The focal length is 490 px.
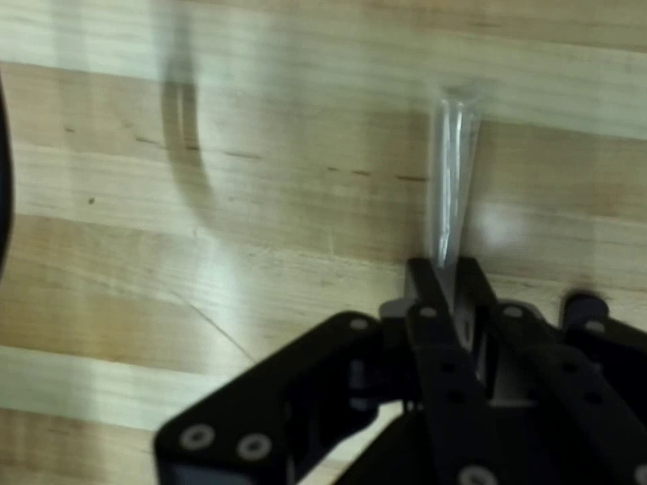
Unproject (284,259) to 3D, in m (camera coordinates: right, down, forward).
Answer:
(-0.014, 0.006, 0.179)

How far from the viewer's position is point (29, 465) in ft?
0.685

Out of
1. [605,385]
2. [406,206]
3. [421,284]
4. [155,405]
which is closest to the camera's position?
[605,385]

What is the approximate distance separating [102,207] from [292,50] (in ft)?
0.288

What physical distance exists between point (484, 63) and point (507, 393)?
4.04 inches

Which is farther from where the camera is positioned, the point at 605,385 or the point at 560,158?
the point at 560,158

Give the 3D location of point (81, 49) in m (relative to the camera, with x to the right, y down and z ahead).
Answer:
(-0.082, -0.066, 0.174)

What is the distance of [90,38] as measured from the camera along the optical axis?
17.3cm

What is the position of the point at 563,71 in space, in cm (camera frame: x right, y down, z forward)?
(7.7, -5.5, 15.4)

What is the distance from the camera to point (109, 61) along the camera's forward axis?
173mm

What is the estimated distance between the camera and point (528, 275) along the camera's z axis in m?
0.168

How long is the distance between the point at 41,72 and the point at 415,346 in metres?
0.159

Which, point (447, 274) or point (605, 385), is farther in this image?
point (447, 274)

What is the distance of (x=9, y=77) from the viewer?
17.9cm

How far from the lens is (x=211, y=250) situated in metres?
0.182

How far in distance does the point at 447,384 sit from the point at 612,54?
12.6 cm

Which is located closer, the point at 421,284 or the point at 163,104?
the point at 421,284

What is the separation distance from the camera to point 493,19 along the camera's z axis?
15.4cm

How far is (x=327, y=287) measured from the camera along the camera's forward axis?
17.9 cm

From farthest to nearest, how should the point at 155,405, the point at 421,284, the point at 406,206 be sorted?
1. the point at 155,405
2. the point at 406,206
3. the point at 421,284

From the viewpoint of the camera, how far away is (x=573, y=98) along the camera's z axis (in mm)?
155

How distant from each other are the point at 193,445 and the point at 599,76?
6.15 inches

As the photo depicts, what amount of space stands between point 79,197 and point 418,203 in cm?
12.1
